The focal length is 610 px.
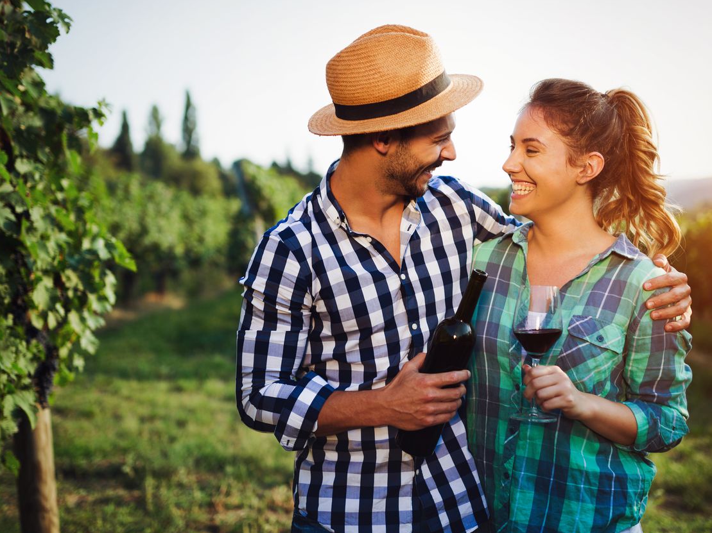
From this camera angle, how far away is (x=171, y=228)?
19957 millimetres

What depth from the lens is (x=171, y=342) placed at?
43.6 feet

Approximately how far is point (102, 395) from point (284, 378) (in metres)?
7.78

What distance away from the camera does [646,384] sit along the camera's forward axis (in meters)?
1.94

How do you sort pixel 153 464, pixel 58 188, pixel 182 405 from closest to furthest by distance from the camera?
pixel 58 188, pixel 153 464, pixel 182 405

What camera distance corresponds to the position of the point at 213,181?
180ft

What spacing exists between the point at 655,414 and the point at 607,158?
2.97ft

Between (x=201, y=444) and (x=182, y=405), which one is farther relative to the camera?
(x=182, y=405)

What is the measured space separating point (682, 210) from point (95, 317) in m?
3.14

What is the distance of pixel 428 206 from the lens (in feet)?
7.68

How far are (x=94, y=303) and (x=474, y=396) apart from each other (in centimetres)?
245

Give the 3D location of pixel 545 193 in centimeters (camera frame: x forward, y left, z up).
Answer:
(214, -66, 26)

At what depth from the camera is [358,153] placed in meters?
2.20

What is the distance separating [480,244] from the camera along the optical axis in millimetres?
2384

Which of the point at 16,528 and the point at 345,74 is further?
the point at 16,528

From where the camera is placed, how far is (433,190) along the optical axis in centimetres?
242

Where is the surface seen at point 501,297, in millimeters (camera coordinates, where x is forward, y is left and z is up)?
(2150, -509, -108)

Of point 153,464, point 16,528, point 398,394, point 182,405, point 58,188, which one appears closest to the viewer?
point 398,394

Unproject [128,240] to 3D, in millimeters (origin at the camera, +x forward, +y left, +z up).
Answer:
(18603, 6835, 772)

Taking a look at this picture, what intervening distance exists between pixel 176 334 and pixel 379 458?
41.2 feet

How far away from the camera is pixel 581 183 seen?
2.19 meters

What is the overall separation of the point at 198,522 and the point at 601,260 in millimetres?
3988

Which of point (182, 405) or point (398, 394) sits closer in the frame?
point (398, 394)
